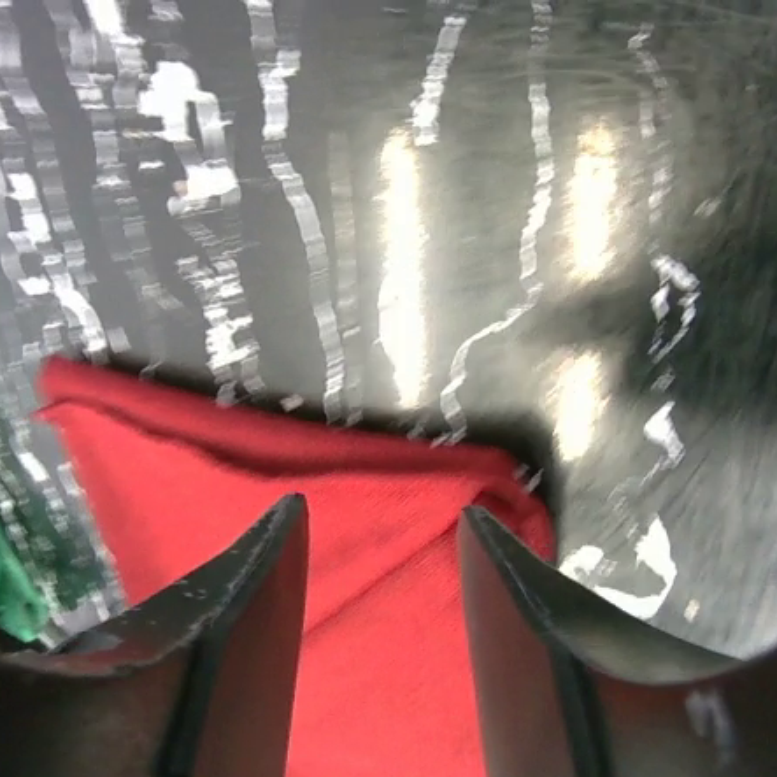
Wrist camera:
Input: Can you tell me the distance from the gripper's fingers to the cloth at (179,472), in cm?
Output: 15.1
